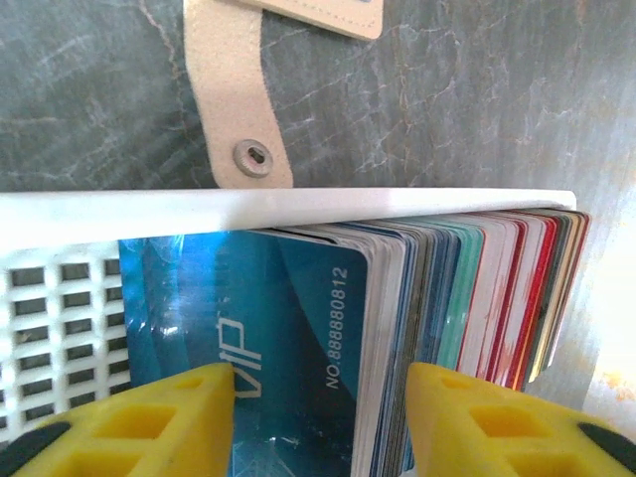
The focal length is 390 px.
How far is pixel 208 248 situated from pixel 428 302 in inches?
2.46

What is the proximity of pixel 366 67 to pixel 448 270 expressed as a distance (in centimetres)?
7.9

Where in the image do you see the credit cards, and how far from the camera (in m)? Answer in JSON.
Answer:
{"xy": [298, 319], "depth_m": 0.083}

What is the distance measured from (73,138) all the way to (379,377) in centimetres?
9.6

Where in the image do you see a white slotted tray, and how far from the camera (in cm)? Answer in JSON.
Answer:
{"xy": [298, 204], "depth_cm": 8.5}

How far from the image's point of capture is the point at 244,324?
86 millimetres

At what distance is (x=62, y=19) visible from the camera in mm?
83

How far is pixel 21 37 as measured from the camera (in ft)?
0.26

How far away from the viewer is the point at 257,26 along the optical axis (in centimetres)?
10.9

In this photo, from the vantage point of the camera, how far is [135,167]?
0.10 meters

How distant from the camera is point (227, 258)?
0.08 m

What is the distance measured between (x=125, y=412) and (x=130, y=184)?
5.7 centimetres

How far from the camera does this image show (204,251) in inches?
3.27

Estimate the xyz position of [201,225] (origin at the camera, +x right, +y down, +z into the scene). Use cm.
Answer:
(-2.3, -0.2, 7.2)

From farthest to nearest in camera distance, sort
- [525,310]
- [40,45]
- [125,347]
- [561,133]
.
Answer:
[561,133] > [525,310] > [125,347] > [40,45]

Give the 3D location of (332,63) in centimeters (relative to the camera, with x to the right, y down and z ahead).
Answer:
(0.3, -5.8, 12.9)

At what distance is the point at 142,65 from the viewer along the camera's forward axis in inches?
3.73

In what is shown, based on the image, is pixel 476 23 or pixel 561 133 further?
pixel 561 133

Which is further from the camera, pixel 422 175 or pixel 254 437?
pixel 422 175
